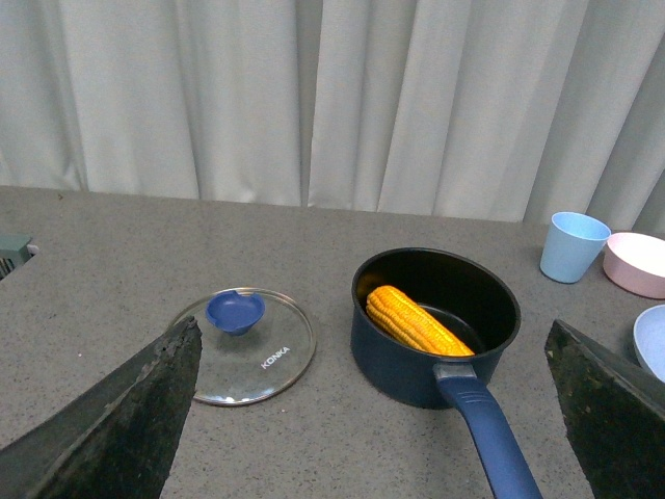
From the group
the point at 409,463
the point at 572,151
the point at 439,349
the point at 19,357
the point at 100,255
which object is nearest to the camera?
the point at 409,463

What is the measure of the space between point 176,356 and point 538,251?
69.6 cm

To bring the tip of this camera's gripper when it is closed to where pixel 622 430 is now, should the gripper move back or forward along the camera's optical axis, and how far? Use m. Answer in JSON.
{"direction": "back", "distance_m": 0.026}

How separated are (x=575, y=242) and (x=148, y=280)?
0.577 meters

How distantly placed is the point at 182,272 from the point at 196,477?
0.293 meters

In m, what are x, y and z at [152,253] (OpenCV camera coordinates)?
(-0.262, -0.005, 0.602)

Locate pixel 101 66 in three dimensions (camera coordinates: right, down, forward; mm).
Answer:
(-352, -291, 626)

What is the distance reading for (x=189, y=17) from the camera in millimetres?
596

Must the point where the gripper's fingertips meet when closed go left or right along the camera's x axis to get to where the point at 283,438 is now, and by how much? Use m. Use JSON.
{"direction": "left", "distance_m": 0.055}

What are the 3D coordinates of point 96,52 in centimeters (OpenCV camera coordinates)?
(-35.4, -30.6, 61.6)

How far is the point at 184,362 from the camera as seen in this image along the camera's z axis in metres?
0.088

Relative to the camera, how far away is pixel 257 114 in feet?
2.147

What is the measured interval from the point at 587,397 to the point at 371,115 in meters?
0.631

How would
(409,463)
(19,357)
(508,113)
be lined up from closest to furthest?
(409,463), (19,357), (508,113)

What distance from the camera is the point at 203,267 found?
578mm

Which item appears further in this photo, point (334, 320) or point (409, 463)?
point (334, 320)

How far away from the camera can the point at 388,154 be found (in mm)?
696

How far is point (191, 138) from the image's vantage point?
0.697 metres

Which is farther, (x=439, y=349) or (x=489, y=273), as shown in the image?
(x=489, y=273)

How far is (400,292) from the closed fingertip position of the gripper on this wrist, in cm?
37.8

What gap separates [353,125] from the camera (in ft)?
2.147

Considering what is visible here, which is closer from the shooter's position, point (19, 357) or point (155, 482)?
point (155, 482)

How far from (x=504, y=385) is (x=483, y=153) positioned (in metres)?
0.395

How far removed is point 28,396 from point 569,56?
2.620ft

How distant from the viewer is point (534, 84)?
0.610 meters

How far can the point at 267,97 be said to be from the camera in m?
0.637

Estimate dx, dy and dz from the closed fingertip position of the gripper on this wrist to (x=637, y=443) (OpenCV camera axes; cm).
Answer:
(4.4, 1.5, -2.9)
